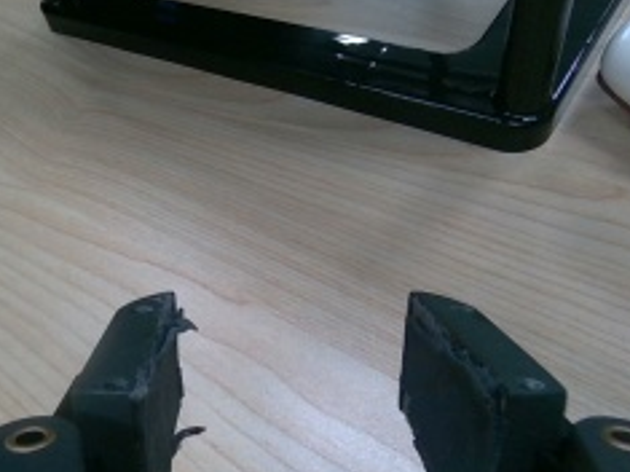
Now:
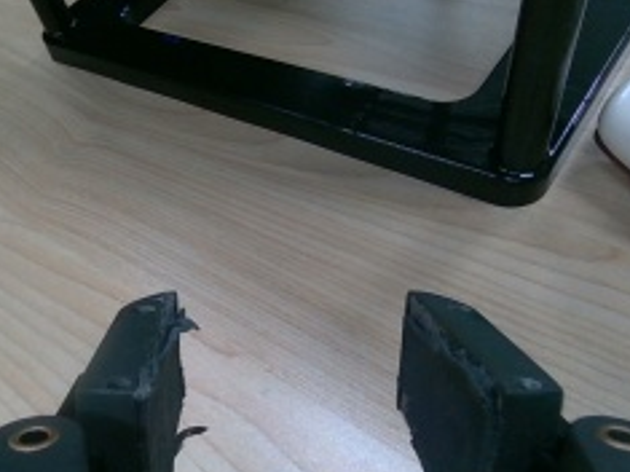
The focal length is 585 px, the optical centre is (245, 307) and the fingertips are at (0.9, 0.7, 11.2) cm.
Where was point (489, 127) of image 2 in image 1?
[491, 75]
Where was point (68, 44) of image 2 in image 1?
[67, 13]
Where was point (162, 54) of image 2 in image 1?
[161, 19]
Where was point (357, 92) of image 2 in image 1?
[359, 48]
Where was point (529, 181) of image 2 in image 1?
[533, 124]
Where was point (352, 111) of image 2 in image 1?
[354, 65]
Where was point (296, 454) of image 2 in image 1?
[310, 394]
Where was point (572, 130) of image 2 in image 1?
[574, 74]
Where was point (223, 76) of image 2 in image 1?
[224, 37]
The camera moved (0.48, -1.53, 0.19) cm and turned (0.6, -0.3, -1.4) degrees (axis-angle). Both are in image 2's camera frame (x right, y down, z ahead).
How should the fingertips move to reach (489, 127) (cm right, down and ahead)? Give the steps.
Match in image 1: (491, 75)
Lens distortion: small
Without the rotation = (491, 75) rotated by (-0.6, 0.3, 1.4) degrees = (499, 88)
Disparity in y = 88 − 127 = -39 px
Pixels from centre = 88 − 307 = -219 px
Depth = (focal length × move down − pixels from centre × move ahead) / disparity = (585 × (-1.53) − (-219) × 0.19) / (-39) = (-895.05 − (-41.61)) / (-39) = -853.44 / (-39) = 21.9 cm
Right of the camera = (x − centre x) × depth / focal length = (489 − 245) × 21.9 / 585 = 9.1 cm
Down from the camera = (y − centre y) × depth / focal length = (127 − 307) × 21.9 / 585 = -6.7 cm
Offset = (right, down, depth) − fingertips = (9.1, -6.7, 21.9) − (0.9, 0.7, 11.2) = (8.2, -7.4, 10.7) cm
Between the fingers? no
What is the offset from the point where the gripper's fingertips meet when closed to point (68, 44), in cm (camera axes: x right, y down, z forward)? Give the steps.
Match in image 1: (67, 13)
Lens distortion: small
Without the rotation = (67, 13) rotated by (-0.6, 0.3, 1.4) degrees = (78, 17)
Disparity in y = 17 − 44 = -27 px
Pixels from centre = 17 − 307 = -290 px
Depth = (focal length × move down − pixels from centre × move ahead) / disparity = (585 × (-1.53) − (-290) × 0.19) / (-27) = (-895.05 − (-55.1)) / (-27) = -839.95 / (-27) = 31.1 cm
Right of the camera = (x − centre x) × depth / focal length = (68 − 245) × 31.1 / 585 = -9.4 cm
Down from the camera = (y − centre y) × depth / focal length = (44 − 307) × 31.1 / 585 = -14.0 cm
Offset = (right, down, depth) − fingertips = (-9.4, -14.0, 31.1) − (0.9, 0.7, 11.2) = (-10.3, -14.7, 19.9) cm
Between the fingers? no
